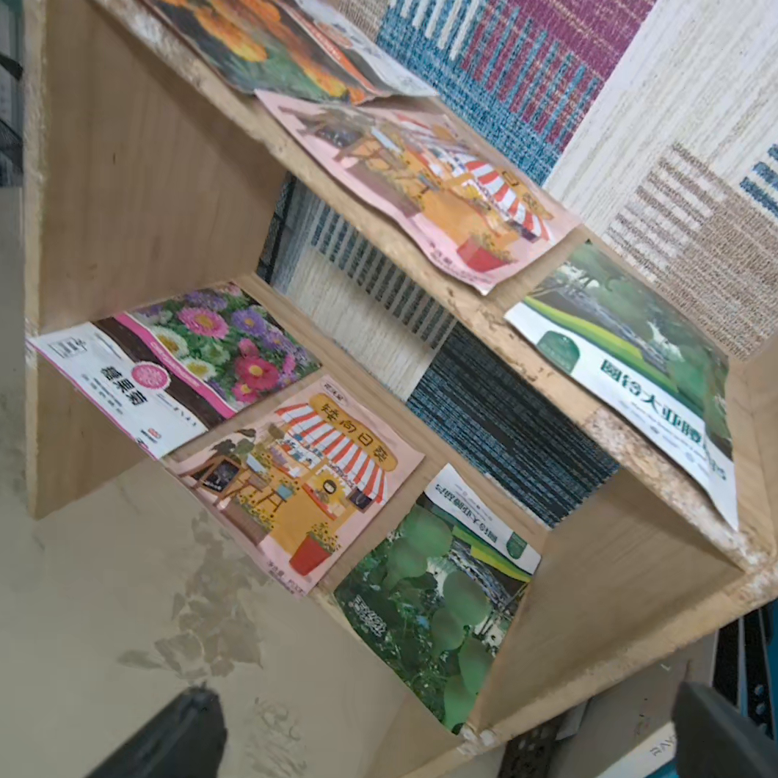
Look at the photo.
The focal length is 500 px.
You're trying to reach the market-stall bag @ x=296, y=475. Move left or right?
It's left for the market-stall bag @ x=296, y=475.
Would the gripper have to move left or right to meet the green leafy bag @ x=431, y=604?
Left for the green leafy bag @ x=431, y=604.
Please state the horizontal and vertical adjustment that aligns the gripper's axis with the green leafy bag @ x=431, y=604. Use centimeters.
Shift 1.4 centimeters to the left and 17.2 centimeters down.
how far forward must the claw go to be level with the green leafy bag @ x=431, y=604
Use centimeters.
20.6 centimeters along the approach axis.
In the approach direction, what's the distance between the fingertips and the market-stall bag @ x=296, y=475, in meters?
0.247 meters along the approach axis.
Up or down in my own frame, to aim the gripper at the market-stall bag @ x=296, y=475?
The gripper should go down.
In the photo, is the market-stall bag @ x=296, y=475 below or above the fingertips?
In the photo, the market-stall bag @ x=296, y=475 is above the fingertips.
